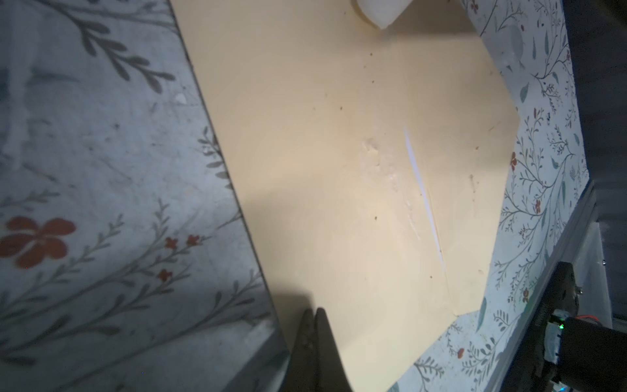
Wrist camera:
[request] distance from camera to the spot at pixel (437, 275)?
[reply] 14.6 centimetres
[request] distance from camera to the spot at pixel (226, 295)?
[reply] 8.3 centimetres
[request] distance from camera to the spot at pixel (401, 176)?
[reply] 12.6 centimetres
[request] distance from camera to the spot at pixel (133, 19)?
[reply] 7.1 centimetres
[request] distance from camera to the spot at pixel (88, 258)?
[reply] 6.5 centimetres
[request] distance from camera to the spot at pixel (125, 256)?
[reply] 6.9 centimetres
